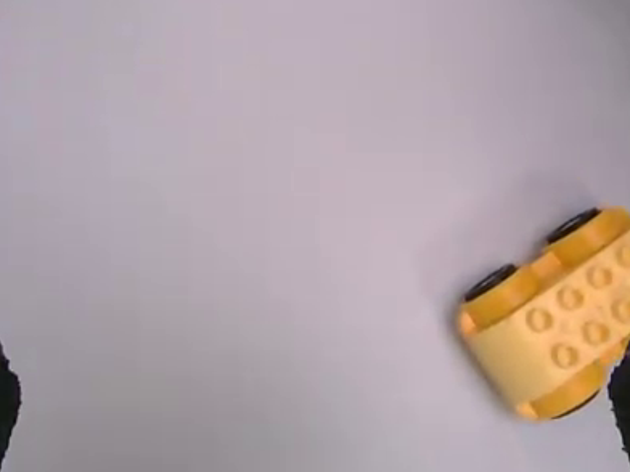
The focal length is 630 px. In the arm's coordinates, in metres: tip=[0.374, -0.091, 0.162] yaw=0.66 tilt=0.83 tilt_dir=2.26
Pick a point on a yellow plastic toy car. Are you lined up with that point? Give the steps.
Yellow plastic toy car: pixel (545, 325)
Spot straight below the gripper: (322, 384)
Gap right in the image ≈ 0.088 m
Gap up in the image ≈ 0.022 m
Image right, in the arm's axes = (cos(yaw), sin(yaw)) = (cos(0.66), sin(0.66)) = (0.790, 0.613)
Image up, in the arm's axes = (-sin(yaw), cos(yaw)) = (-0.613, 0.790)
Move = gap right × image right + gap up × image up = 0.088 × (0.790, 0.613) + 0.022 × (-0.613, 0.790) = (0.056, 0.071) m
New position = tip + move = (0.374, -0.091) + (0.056, 0.071) = (0.430, -0.020) m
Distance to move = √(0.056² + 0.071²) = 0.090 m
Lined up (within 0.02 m)? 0.090 ≥ 0.02, so no
